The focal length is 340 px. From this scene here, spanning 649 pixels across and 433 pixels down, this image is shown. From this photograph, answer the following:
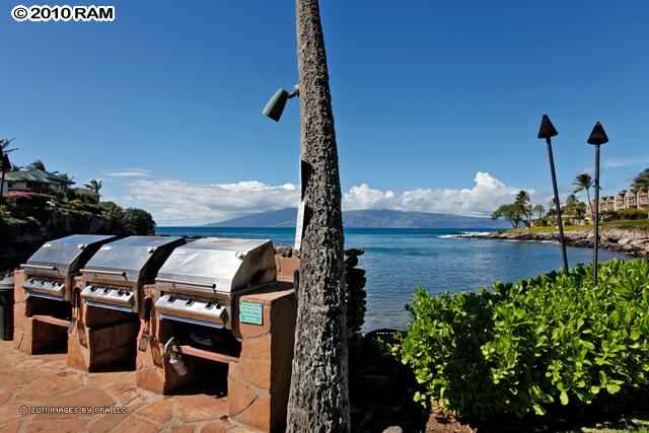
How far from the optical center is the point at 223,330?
399 cm

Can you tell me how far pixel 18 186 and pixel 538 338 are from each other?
60.6 metres

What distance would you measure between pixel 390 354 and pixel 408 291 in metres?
11.2

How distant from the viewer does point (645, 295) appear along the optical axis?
3668mm

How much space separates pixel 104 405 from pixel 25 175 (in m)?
59.7

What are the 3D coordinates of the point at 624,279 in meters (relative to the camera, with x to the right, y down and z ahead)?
(3.78, 0.79, 4.29)

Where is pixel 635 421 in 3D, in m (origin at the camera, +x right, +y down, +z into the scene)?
(3.01, 1.98, 3.29)

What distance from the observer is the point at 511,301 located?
3.63 metres

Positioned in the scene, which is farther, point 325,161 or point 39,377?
point 39,377

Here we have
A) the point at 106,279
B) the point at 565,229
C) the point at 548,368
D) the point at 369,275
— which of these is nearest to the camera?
the point at 548,368

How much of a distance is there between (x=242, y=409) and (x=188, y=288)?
1.25m

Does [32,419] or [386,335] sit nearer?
[32,419]

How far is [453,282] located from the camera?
18.7 m

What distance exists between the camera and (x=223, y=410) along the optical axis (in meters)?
3.46

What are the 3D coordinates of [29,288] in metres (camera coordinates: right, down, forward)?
(-4.09, 1.00, 4.71)

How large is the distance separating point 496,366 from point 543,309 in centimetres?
78

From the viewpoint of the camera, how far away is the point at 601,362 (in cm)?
294

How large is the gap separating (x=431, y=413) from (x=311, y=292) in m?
2.19

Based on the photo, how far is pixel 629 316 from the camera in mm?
3180

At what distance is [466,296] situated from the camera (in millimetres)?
3637

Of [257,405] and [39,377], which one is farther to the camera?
[39,377]

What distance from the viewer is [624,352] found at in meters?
3.07

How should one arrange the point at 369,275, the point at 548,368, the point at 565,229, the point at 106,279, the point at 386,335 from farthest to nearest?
the point at 565,229 > the point at 369,275 > the point at 386,335 > the point at 106,279 > the point at 548,368
